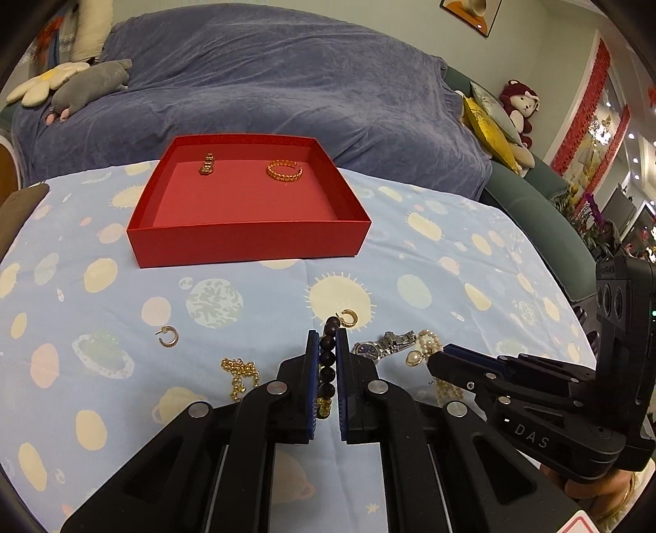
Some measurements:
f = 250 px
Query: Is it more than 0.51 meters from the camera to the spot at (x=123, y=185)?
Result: No.
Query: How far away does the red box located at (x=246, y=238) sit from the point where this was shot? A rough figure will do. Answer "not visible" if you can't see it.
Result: 0.22 meters.
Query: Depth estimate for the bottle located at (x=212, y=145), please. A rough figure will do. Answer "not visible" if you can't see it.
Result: not visible
